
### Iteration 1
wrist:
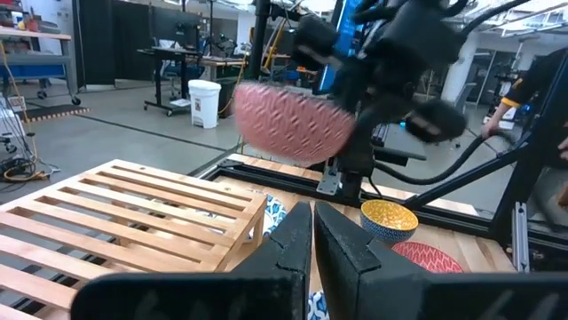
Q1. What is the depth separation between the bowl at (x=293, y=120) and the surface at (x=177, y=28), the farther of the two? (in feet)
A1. 14.4 ft.


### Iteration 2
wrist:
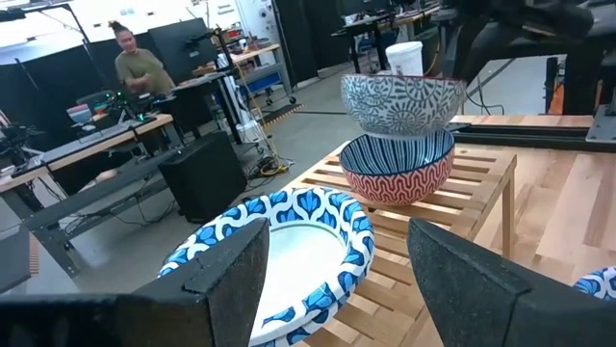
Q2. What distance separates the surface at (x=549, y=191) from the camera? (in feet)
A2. 1.8 ft.

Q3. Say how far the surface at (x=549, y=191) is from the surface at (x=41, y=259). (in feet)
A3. 11.7 ft.

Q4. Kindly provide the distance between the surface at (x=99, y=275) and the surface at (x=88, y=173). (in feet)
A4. 4.5 ft.

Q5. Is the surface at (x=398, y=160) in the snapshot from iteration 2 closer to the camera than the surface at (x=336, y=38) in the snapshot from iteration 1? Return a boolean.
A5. False


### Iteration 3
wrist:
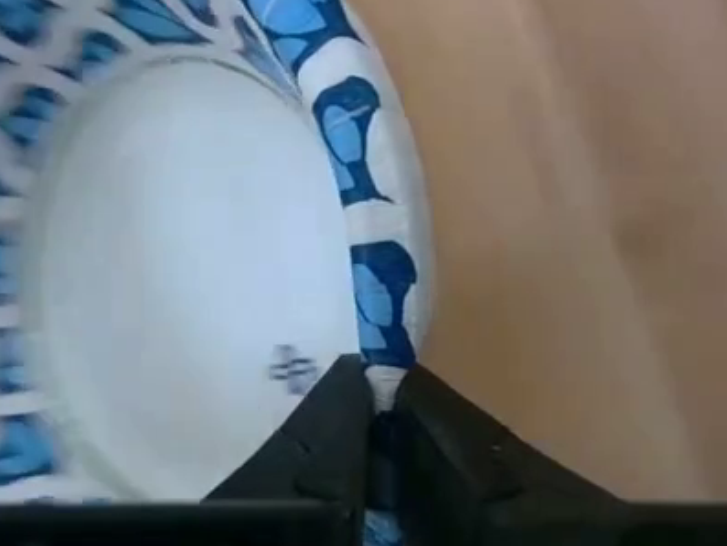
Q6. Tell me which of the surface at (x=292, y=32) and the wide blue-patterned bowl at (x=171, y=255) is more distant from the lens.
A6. The wide blue-patterned bowl at (x=171, y=255).

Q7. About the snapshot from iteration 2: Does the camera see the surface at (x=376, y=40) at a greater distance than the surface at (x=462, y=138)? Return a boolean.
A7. True


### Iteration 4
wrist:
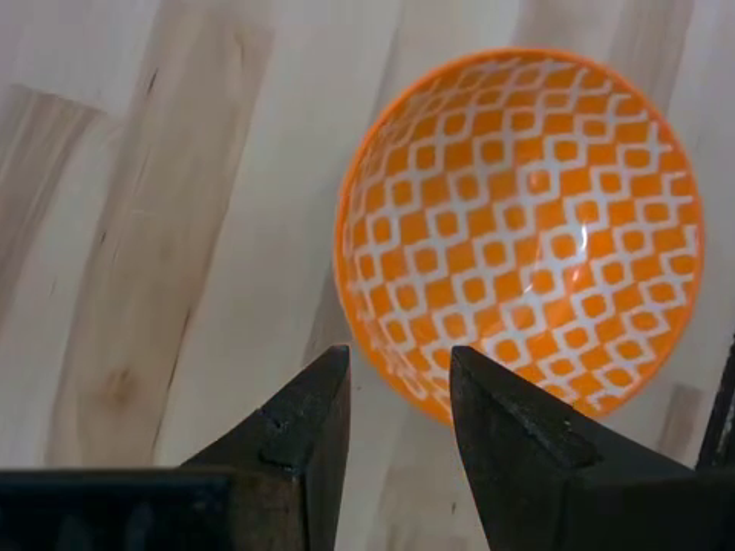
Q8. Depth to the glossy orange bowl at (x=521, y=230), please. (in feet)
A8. 0.6 ft.

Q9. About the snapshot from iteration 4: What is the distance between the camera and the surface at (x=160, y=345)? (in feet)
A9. 0.6 ft.


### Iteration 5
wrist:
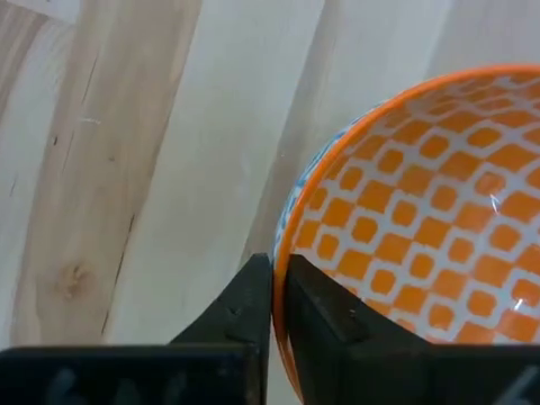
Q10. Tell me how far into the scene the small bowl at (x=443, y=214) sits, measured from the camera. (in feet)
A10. 0.5 ft.

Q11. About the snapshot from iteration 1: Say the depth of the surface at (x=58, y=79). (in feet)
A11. 13.9 ft.

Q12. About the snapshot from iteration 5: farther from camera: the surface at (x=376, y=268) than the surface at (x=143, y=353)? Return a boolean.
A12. True

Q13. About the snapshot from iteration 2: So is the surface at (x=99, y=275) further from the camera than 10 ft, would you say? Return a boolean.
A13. False

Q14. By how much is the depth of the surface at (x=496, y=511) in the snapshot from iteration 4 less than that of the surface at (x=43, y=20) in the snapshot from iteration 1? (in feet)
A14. 12.8 ft.

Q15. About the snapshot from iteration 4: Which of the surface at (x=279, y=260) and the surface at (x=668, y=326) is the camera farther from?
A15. The surface at (x=279, y=260).

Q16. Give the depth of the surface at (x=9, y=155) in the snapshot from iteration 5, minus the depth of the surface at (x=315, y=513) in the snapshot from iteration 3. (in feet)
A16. 0.3 ft.

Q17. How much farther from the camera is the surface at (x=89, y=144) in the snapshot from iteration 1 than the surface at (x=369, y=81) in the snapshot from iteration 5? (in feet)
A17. 9.0 ft.

